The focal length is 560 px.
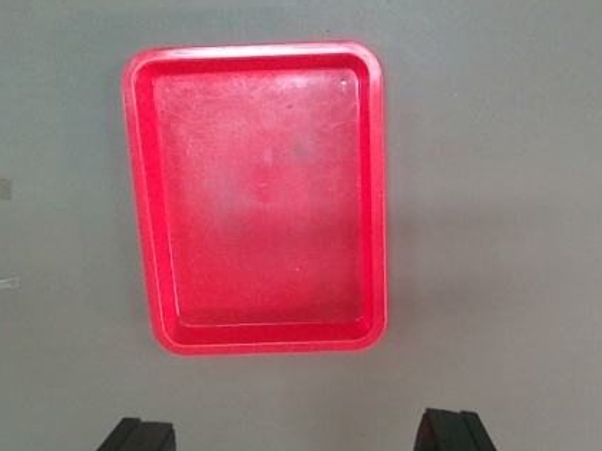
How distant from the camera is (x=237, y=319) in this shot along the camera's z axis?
2.141ft

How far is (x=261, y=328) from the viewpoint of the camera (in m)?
0.65

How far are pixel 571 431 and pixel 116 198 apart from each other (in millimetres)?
612

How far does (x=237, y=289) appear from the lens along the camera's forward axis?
2.115ft

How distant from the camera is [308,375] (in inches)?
26.09

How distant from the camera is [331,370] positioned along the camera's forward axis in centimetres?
65.9

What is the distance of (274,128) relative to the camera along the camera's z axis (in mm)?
604

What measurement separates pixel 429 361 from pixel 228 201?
301 mm

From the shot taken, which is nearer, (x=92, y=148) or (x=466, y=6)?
(x=466, y=6)

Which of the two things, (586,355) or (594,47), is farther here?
(586,355)

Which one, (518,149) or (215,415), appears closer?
(518,149)

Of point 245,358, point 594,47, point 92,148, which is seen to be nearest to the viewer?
point 594,47

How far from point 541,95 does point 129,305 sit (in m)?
0.52

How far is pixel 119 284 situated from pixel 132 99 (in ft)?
0.70

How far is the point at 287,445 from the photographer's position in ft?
2.25

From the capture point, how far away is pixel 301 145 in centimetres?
60.6

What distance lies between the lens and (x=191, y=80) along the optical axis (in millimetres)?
599

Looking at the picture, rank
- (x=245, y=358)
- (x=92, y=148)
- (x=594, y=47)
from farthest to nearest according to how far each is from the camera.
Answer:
(x=245, y=358) > (x=92, y=148) > (x=594, y=47)

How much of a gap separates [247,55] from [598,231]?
42.7cm

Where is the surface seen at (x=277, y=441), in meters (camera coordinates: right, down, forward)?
(-0.029, 0.271, 0.685)

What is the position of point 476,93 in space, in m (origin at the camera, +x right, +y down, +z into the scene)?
(0.186, -0.139, 0.581)

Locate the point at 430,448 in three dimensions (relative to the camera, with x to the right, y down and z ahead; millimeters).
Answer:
(53, 91, 218)

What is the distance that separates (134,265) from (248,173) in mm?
172
